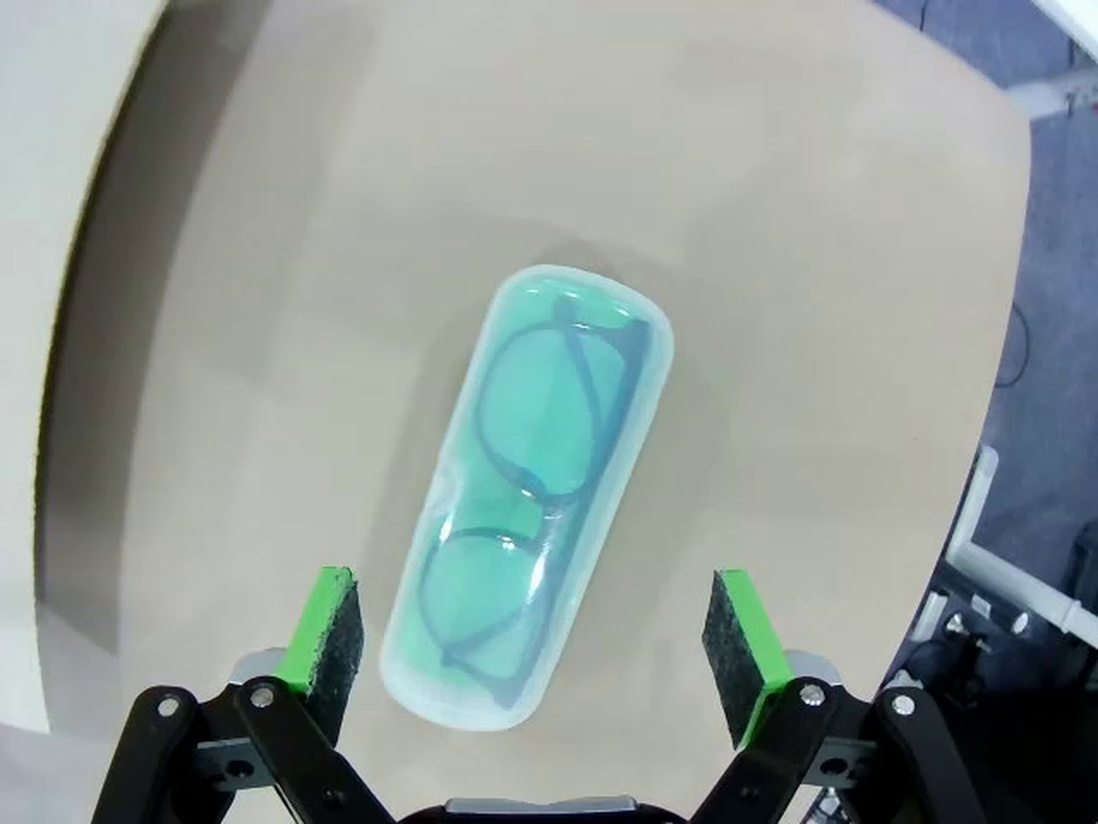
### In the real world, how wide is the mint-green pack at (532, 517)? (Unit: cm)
Approximately 6.5 cm.

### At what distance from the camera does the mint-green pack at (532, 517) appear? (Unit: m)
Approximately 0.213 m.

